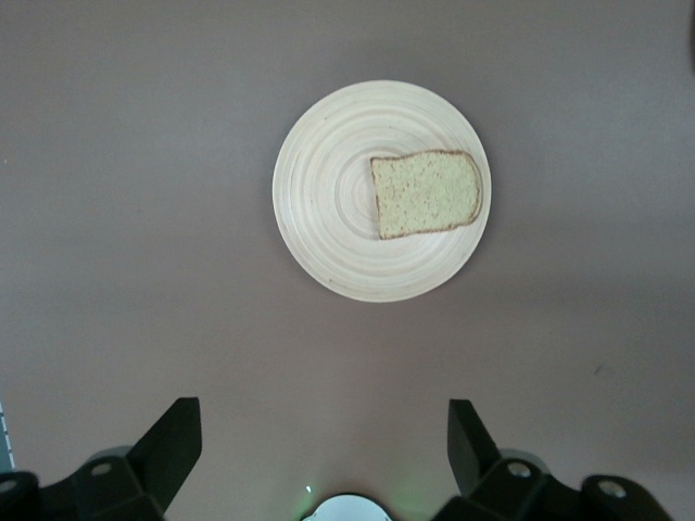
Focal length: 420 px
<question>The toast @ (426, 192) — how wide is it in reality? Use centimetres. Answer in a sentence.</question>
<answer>I'd estimate 14.4 centimeters.</answer>
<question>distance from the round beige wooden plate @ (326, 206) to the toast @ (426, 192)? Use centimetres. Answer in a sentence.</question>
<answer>That's roughly 14.7 centimeters.</answer>
